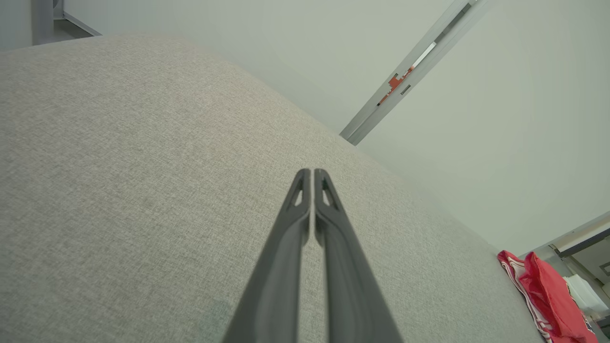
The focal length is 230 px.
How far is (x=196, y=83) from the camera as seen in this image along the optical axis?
0.311m

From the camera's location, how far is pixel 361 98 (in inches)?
28.72

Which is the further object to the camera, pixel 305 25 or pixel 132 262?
pixel 305 25

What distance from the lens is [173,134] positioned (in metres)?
0.229

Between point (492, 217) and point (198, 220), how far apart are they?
1.127 metres

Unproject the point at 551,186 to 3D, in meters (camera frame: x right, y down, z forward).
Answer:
(0.889, 0.079, 0.800)

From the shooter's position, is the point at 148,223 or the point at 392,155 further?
the point at 392,155

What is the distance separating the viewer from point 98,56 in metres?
0.254

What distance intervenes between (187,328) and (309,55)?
69.0 cm

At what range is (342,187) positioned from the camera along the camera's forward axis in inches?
12.75

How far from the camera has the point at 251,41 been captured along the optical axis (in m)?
0.681

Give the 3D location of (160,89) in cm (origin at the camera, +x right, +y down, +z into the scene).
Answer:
(-16.6, -8.7, 26.5)

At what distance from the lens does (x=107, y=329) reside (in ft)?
0.402

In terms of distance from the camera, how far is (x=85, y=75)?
0.730 feet

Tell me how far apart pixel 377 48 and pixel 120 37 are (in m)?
0.586

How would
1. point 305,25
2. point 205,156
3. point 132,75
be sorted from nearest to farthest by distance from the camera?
point 205,156 → point 132,75 → point 305,25

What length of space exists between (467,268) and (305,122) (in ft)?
1.198

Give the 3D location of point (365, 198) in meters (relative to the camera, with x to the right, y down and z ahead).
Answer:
(0.089, 0.050, 0.341)

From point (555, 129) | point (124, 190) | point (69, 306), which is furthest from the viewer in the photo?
point (555, 129)

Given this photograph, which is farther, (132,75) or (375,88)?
(375,88)

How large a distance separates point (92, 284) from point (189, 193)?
8.5 centimetres

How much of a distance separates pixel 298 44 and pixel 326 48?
0.273 ft

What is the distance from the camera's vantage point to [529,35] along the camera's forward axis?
57.2 cm
